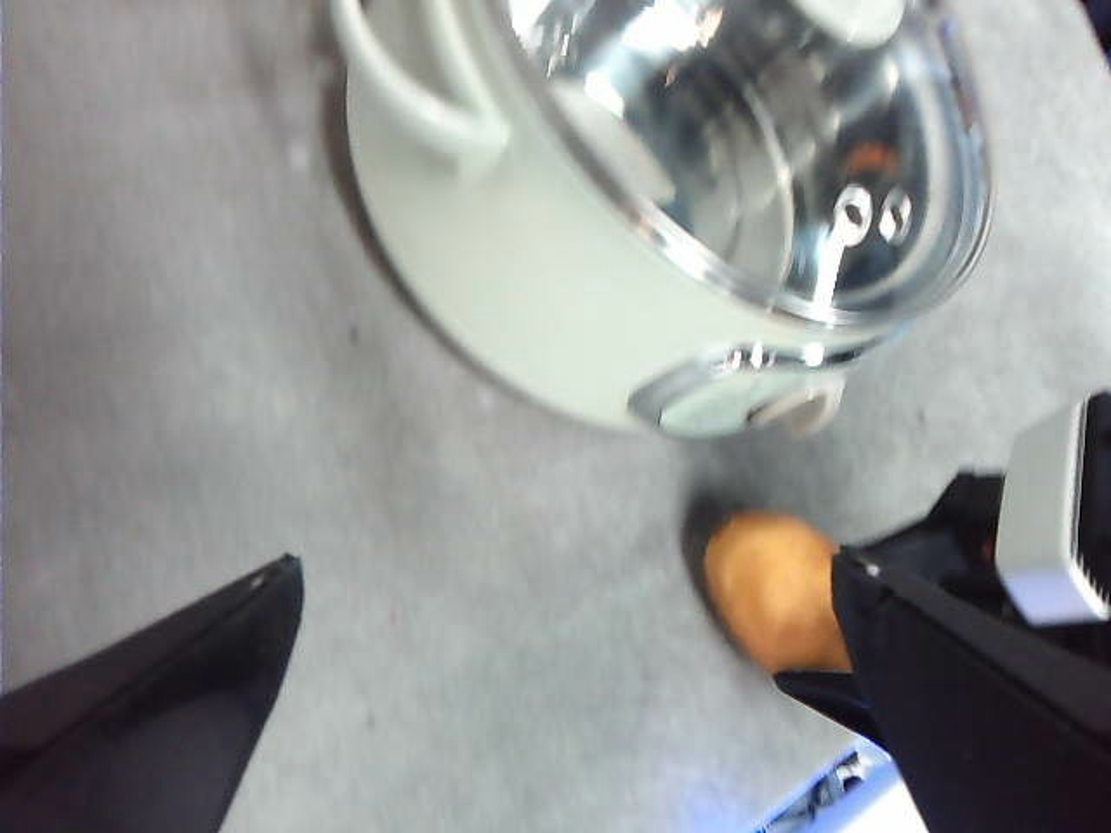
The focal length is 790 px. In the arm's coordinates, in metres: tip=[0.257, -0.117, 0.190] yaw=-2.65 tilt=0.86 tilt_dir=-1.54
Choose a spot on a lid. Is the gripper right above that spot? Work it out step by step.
Lid: pixel (788, 143)
Spot straight below the gripper: (334, 666)
Error right in the image ≈ 0.185 m
Error up in the image ≈ 0.254 m
Image right, in the arm's axes = (cos(yaw), sin(yaw)) = (cos(-2.65), sin(-2.65)) = (-0.882, -0.472)
Image up, in the arm's axes = (-sin(yaw), cos(yaw)) = (0.472, -0.882)
Move = error right × image right + error up × image up = 0.185 × (-0.882, -0.472) + 0.254 × (0.472, -0.882) = (-0.043, -0.311) m
New position = tip + move = (0.257, -0.117) + (-0.043, -0.311) = (0.214, -0.428) m
Distance to move = √((-0.043)² + (-0.311)²) = 0.314 m
Lined up (within 0.02 m)? 0.314 ≥ 0.02, so no
